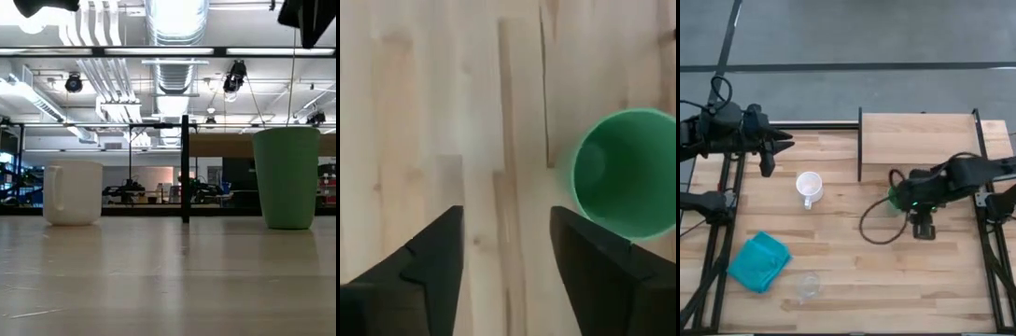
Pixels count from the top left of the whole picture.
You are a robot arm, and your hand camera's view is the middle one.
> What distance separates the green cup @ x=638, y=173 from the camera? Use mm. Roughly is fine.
Approx. 269 mm
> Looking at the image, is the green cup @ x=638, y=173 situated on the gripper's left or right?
Right
